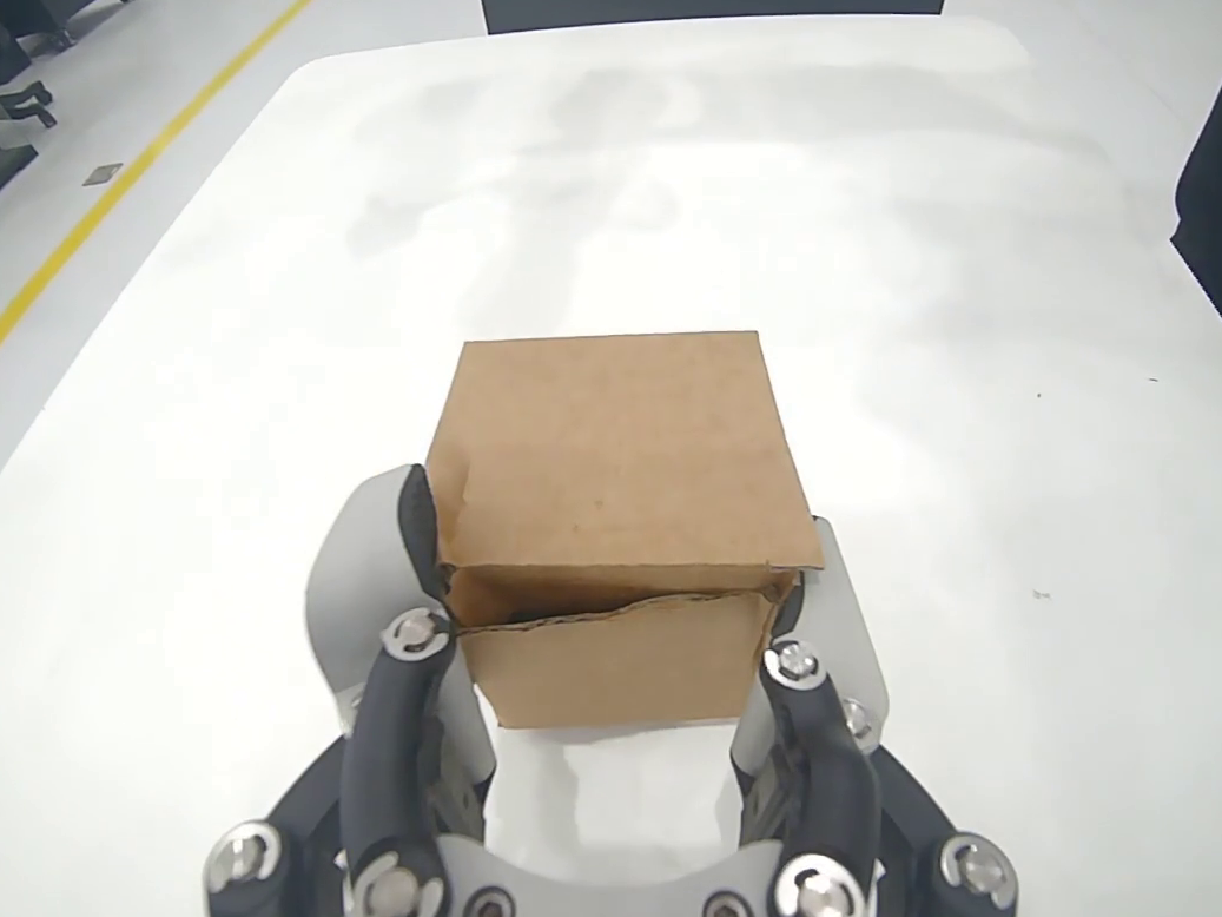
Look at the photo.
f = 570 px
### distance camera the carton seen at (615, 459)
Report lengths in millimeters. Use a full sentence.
Looking through the camera, the carton seen at (615, 459) is about 124 millimeters away.

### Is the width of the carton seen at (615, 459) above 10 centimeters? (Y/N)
N

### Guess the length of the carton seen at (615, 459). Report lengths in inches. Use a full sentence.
The estimate for the length of the carton seen at (615, 459) is 4.2 inches.

